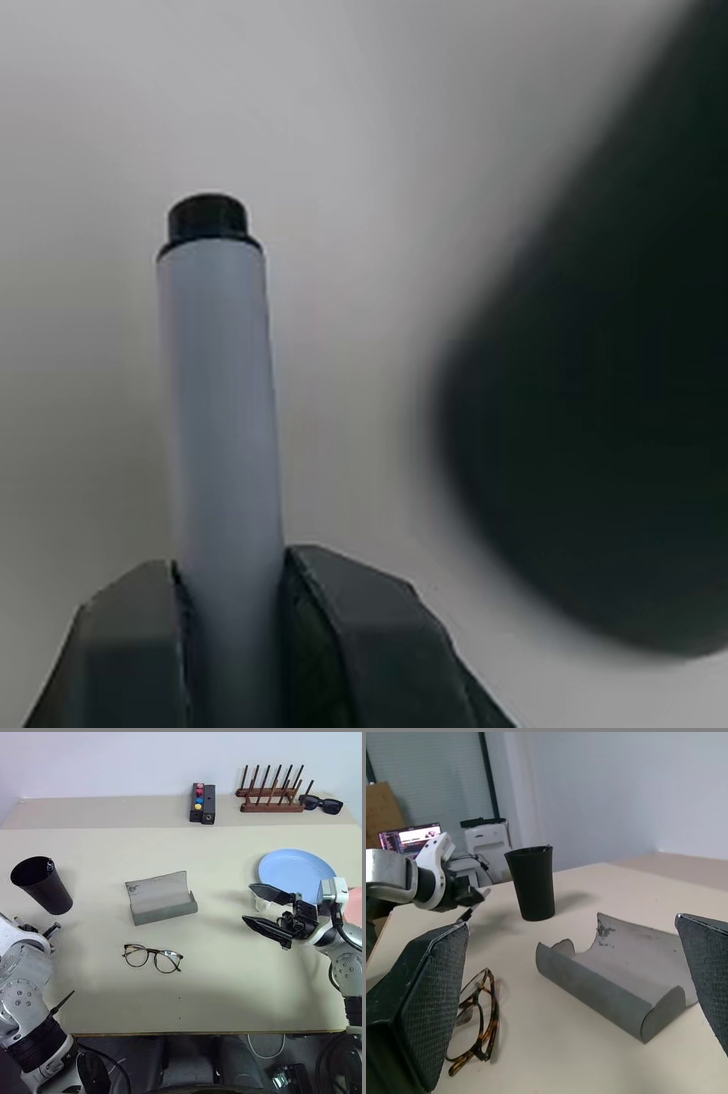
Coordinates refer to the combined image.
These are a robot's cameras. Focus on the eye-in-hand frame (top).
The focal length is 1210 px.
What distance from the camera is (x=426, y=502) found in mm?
162

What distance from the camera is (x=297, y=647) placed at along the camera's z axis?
82 mm

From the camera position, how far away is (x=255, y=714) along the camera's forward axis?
0.277 feet

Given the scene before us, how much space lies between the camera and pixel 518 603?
6.31 inches

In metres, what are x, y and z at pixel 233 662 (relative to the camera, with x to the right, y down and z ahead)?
(-0.009, 0.022, 0.086)

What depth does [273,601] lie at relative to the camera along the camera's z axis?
0.09 meters

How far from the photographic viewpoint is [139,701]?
0.225 ft

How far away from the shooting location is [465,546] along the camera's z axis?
0.16 m

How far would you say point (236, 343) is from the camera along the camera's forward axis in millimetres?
96

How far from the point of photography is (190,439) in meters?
0.09
